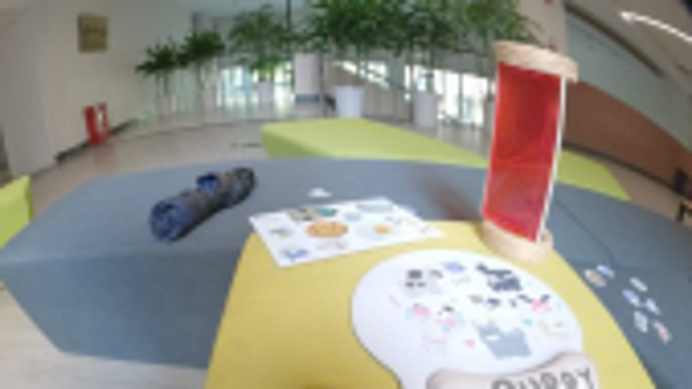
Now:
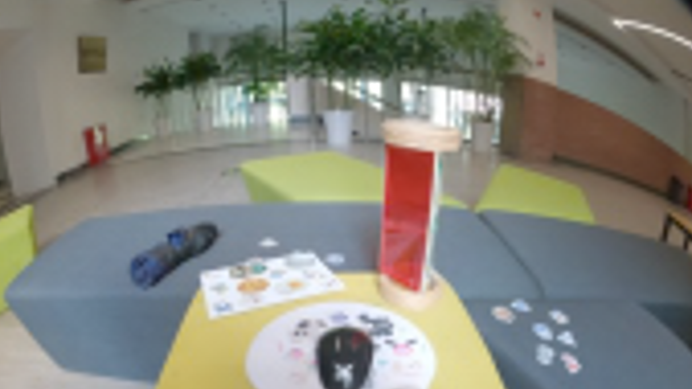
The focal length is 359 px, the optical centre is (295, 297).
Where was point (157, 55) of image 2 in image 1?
[160, 34]
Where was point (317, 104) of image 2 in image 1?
[325, 81]
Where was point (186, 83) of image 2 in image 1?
[189, 63]
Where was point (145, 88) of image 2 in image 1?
[146, 67]
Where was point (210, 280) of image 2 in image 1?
[266, 223]
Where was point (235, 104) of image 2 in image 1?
[239, 84]
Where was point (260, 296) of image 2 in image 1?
[342, 241]
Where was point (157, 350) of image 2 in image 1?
[179, 324]
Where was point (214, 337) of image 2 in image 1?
[293, 292]
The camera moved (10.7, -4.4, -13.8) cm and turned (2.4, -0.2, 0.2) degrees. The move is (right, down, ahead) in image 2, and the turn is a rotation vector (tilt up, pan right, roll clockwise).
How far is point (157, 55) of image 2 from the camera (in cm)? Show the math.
Match in image 1: (160, 34)
Lens distortion: too large to triangulate
Depth by eye ≈ 545.2 cm
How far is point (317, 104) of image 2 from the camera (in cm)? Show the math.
Match in image 1: (325, 81)
Lens distortion: too large to triangulate
Depth by eye ≈ 475.9 cm
